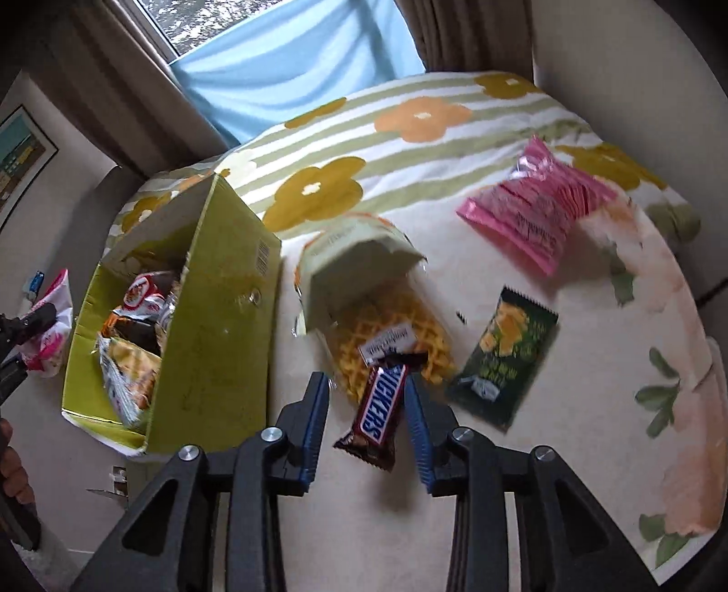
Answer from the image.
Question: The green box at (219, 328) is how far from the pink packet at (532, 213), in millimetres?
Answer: 251 mm

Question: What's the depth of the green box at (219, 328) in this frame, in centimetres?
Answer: 18.1 cm

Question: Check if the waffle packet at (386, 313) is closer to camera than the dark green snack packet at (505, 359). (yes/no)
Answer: no

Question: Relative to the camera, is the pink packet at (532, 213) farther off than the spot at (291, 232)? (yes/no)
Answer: no

